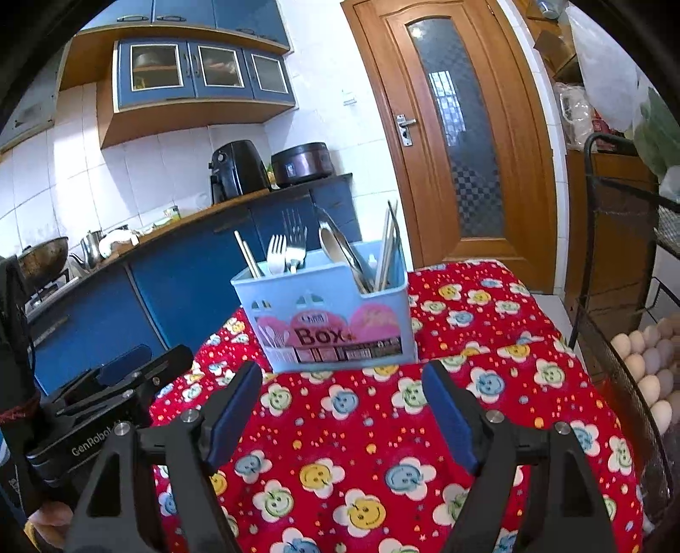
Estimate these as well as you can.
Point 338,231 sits 0.28 metres from the camera.
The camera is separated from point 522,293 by 0.33 metres.
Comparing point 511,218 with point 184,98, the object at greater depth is point 511,218.
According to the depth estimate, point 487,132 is 0.95 metres from the camera.
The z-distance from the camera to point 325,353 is 0.29 metres.
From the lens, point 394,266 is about 0.28 metres away.
